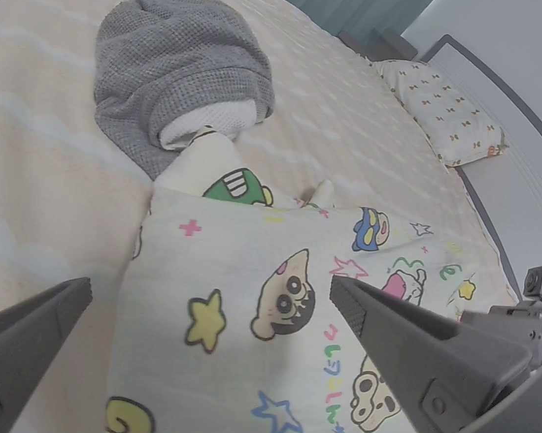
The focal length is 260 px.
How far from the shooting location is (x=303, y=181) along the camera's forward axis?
0.812ft

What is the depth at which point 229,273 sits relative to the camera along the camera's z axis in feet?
0.339

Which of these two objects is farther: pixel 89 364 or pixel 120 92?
pixel 120 92

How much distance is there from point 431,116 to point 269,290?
115.3cm

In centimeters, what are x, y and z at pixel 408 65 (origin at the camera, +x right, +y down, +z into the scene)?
(73.5, -70.5, 110.9)

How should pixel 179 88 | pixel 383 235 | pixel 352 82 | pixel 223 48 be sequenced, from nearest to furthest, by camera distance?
pixel 179 88, pixel 223 48, pixel 383 235, pixel 352 82

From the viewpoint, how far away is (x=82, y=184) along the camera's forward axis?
0.376 feet

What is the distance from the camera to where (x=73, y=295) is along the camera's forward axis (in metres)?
0.073

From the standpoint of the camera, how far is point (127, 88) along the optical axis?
13.2 cm

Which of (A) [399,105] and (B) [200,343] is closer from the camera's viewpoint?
(B) [200,343]

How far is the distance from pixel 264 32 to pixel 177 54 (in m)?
0.388

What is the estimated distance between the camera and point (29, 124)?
0.100 metres

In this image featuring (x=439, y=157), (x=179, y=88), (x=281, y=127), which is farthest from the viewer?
(x=439, y=157)

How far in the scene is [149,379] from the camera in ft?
0.248

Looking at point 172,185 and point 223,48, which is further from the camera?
point 223,48

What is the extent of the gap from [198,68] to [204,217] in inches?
3.60

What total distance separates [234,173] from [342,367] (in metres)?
0.118

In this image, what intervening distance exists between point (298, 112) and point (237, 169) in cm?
21.5

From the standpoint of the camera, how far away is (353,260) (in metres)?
0.175

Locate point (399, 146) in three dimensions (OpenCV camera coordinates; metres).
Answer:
(0.304, -0.148, 0.569)

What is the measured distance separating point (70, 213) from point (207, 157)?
7.8cm

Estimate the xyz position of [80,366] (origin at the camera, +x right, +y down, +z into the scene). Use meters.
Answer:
(-0.073, 0.068, 0.084)

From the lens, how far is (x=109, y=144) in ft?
0.445
